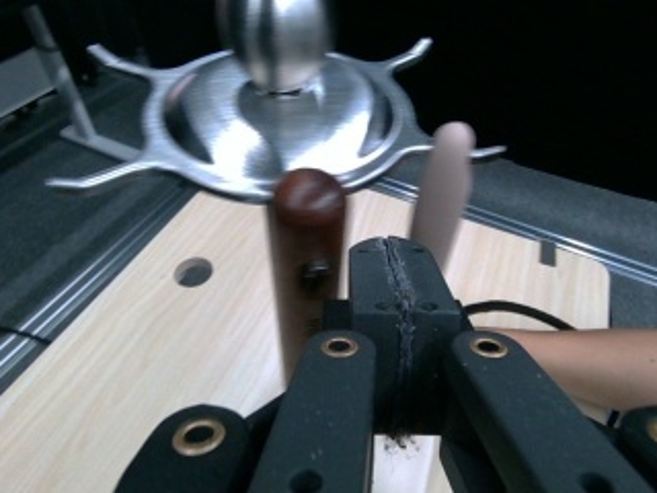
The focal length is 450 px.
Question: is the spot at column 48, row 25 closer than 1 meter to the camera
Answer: No

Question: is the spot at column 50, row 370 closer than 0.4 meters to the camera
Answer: No

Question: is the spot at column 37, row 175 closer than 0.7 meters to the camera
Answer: No

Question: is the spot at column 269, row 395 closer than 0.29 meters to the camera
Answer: No

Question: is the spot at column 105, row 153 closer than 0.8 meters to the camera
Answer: No

